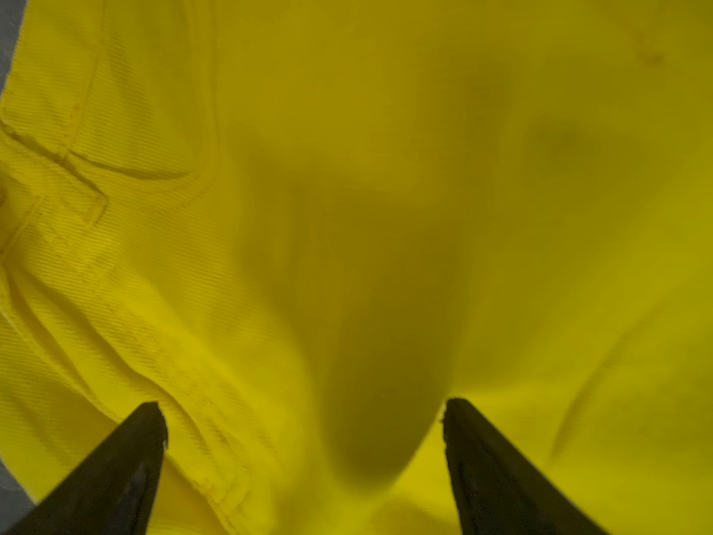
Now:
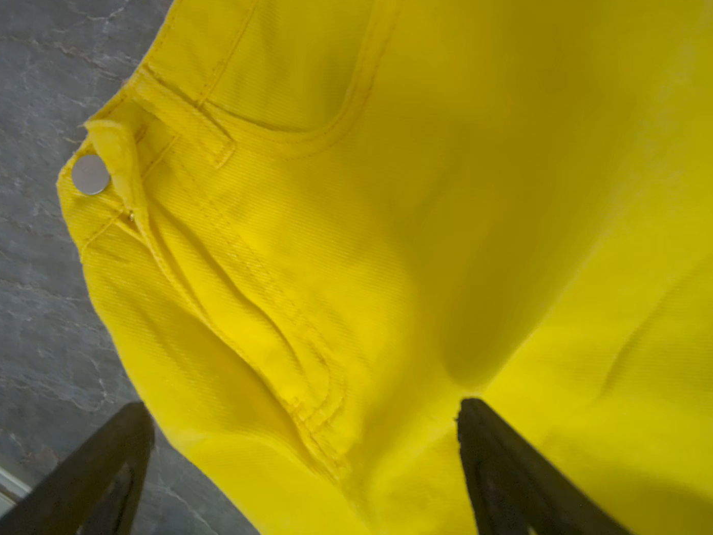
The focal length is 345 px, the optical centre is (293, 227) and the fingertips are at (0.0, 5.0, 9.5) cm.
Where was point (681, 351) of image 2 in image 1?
[645, 403]
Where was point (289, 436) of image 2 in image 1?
[206, 524]
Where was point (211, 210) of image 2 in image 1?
[90, 275]
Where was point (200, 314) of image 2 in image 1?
[87, 396]
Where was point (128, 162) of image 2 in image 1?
out of view
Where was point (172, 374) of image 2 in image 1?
[53, 471]
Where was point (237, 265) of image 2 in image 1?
[123, 335]
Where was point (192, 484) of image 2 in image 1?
out of view
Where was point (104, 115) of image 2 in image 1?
out of view
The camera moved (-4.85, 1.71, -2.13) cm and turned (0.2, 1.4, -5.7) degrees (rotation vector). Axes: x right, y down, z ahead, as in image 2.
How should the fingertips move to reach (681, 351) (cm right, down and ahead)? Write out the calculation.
In image 1: (645, 403)
Lens distortion: small
With the camera's turn undone = (645, 403) rotated by (-0.2, -1.4, 5.7) degrees = (610, 433)
Parallax in y = 433 - 351 = 82 px
Pixels from centre = 433 - 227 = 206 px
Depth = (focal length * move down - pixels from centre * move ahead) / parallax = (345 * 1.71 - 206 * (-2.13)) / 82 = (589.95 - (-438.78)) / 82 = 1028.73 / 82 = 12.5 cm
Right of the camera ≈ 14.1 cm
Down from the camera ≈ 4.3 cm
Offset = (right, down, depth) - fingertips = (14.1, 4.3, 12.5) - (0.0, 5.0, 9.5) = (14.1, -0.7, 3.0) cm
Between the fingers? no
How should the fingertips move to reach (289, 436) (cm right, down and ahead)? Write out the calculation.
In image 1: (206, 524)
Lens distortion: small
With the camera's turn undone = (206, 524) rotated by (-0.2, -1.4, 5.7) degrees = (167, 518)
Parallax in x = 167 - 289 = -122 px
Pixels from centre = 167 - 293 = -126 px
Depth = (focal length * move right - pixels from centre * move ahead) / parallax = (345 * (-4.85) - (-126) * (-2.13)) / (-122) = (-1673.25 - 268.38) / (-122) = -1941.63 / (-122) = 15.9 cm
Right of the camera ≈ -0.2 cm
Down from the camera ≈ 9.0 cm
Offset = (right, down, depth) - fingertips = (-0.2, 9.0, 15.9) - (0.0, 5.0, 9.5) = (-0.2, 4.0, 6.4) cm
Between the fingers? no
